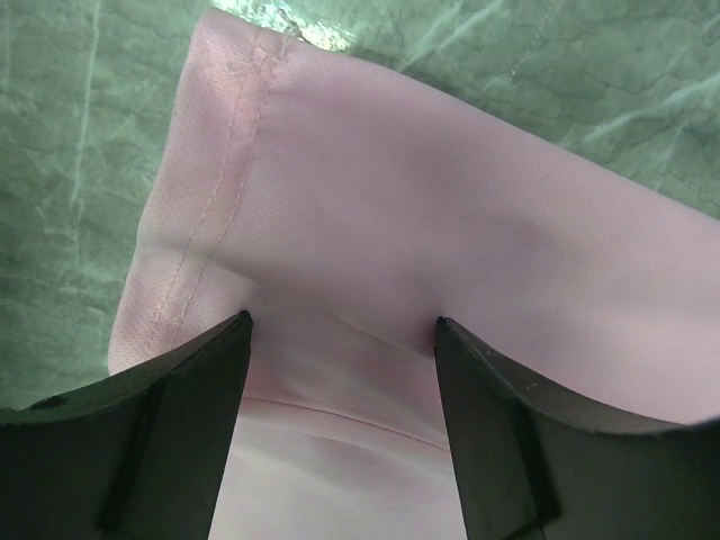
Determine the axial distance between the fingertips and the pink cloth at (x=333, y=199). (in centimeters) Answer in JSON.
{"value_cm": 2.0}

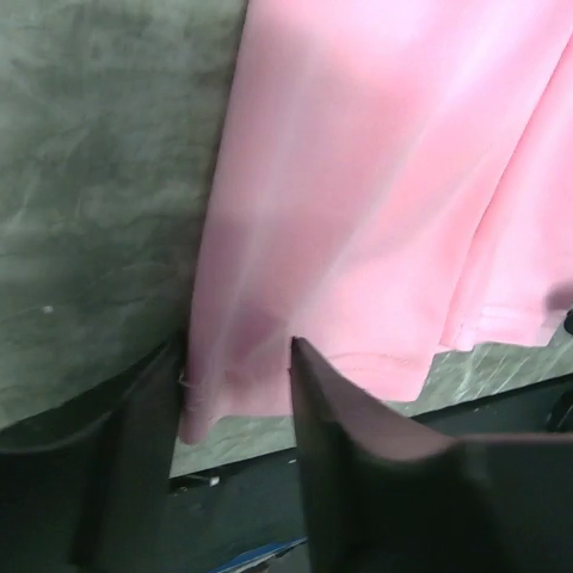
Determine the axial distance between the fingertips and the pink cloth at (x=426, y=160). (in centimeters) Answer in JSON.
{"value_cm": 5.4}

